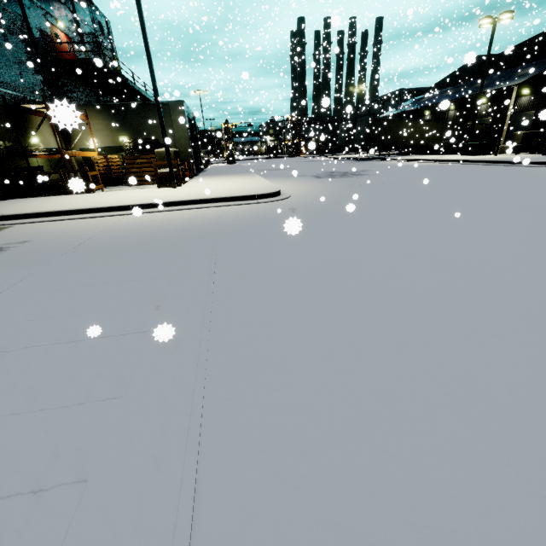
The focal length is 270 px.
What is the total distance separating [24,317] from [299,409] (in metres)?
3.38

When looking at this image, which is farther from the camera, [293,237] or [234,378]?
[293,237]

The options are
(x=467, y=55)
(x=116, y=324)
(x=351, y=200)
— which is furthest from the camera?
(x=351, y=200)

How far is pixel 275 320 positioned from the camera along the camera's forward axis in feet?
9.29

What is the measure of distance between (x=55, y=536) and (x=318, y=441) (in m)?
1.36

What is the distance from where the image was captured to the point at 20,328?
2975 millimetres

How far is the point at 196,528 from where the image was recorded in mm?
1293

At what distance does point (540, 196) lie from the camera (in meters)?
7.82

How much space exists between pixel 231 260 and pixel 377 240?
2700 millimetres

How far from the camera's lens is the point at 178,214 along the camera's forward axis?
335 inches

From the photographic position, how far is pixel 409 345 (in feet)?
7.75

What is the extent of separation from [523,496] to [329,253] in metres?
3.50

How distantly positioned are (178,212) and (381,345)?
812 centimetres

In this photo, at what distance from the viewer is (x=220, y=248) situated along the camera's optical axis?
202 inches

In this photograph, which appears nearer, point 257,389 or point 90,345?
point 257,389

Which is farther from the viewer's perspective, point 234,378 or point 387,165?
point 387,165

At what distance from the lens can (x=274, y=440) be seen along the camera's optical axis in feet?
5.44

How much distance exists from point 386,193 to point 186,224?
7.20m

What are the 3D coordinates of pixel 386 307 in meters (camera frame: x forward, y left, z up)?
(2.93, -1.22, -0.37)

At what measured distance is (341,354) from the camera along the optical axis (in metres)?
2.31

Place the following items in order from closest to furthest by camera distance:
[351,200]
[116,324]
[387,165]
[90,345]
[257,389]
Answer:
[257,389] < [90,345] < [116,324] < [351,200] < [387,165]

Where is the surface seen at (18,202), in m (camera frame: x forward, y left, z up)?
(11.67, 10.89, 3.01)

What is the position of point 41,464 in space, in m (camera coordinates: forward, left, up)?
(1.61, 1.36, -1.13)
